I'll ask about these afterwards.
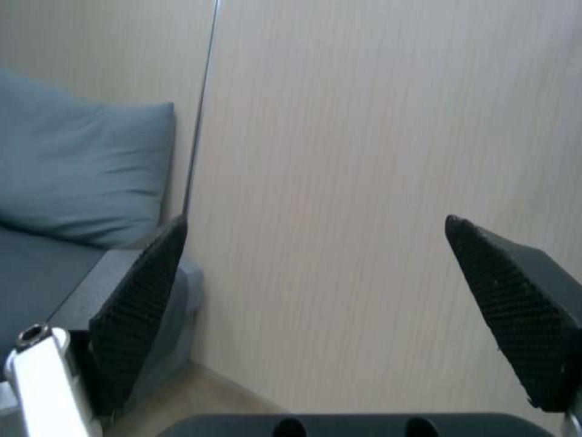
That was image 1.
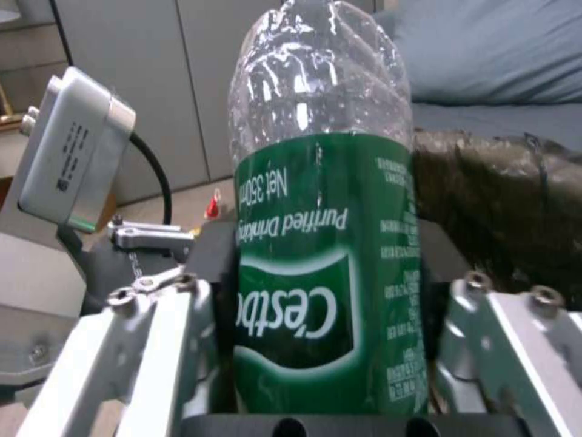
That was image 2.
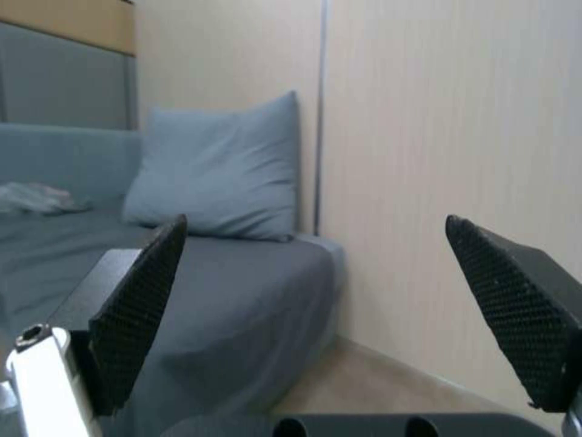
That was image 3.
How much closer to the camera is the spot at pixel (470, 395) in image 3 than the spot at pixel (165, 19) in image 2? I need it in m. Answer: 0.62 meters
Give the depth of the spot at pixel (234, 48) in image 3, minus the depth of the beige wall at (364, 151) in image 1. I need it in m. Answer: 0.41 meters
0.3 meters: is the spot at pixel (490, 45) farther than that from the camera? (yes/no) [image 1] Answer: yes
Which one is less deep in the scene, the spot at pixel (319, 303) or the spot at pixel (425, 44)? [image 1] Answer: the spot at pixel (425, 44)
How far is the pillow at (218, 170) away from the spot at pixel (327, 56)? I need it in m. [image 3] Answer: 0.48 meters
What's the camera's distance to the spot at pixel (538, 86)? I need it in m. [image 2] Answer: 0.67 meters
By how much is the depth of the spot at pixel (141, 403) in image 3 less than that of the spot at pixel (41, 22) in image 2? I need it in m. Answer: 0.95 meters
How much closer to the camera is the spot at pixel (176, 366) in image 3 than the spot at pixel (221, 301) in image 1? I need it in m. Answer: 0.54 meters
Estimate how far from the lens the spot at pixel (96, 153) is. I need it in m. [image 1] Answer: 0.91 meters
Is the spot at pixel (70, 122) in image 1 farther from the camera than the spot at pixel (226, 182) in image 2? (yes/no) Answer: no
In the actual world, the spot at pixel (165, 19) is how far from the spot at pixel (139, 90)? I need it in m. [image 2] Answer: 0.30 meters
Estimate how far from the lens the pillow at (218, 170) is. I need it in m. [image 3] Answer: 1.04 meters
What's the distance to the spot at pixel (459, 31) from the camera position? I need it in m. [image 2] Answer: 0.80 meters
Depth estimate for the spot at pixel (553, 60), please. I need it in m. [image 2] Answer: 0.65 meters
